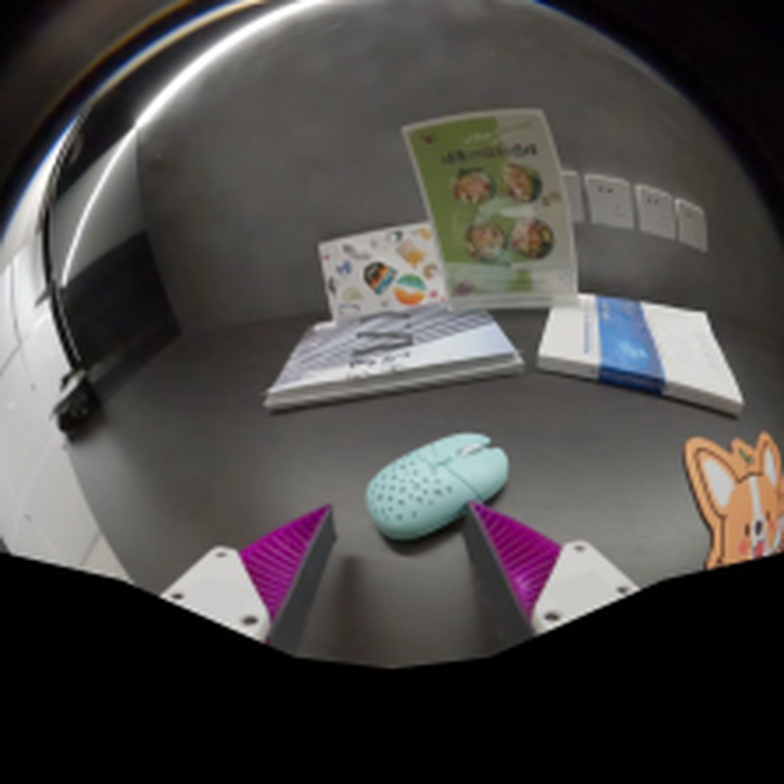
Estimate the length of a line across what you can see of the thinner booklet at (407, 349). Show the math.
Physical size ≈ 29.5 cm
Edge pixels: (283, 369), (501, 335)
Size in pixels = √((501 − 283)² + (369 − 335)²) = 221 px
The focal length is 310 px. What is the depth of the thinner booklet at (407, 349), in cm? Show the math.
Depth = focal length × physical size ÷ size in pixels = 310 × 29.5 ÷ 221 = 41.4 cm
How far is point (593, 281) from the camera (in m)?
0.421
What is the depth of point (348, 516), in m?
0.216
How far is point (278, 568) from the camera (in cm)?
9.6
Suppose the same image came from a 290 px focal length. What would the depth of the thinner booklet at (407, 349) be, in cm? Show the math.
Depth = focal length × physical size ÷ size in pixels = 290 × 29.5 ÷ 221 = 38.7 cm
